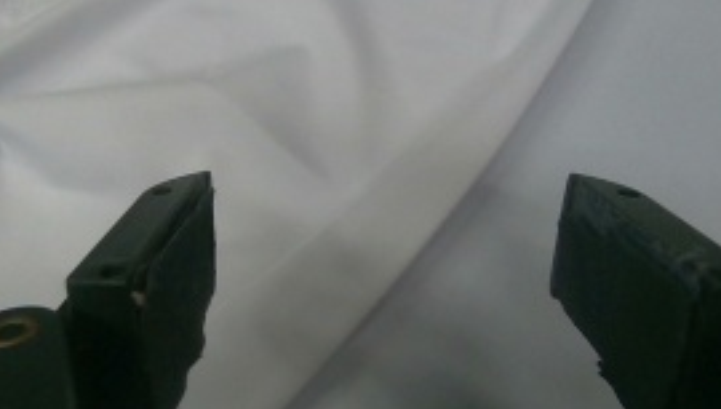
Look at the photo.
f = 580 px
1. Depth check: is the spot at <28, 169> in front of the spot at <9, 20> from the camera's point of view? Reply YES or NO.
YES
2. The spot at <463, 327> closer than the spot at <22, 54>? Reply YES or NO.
YES
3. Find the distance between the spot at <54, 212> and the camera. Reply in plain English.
Estimated at 14.6 centimetres.
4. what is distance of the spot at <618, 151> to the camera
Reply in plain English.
Roughly 14.4 centimetres.
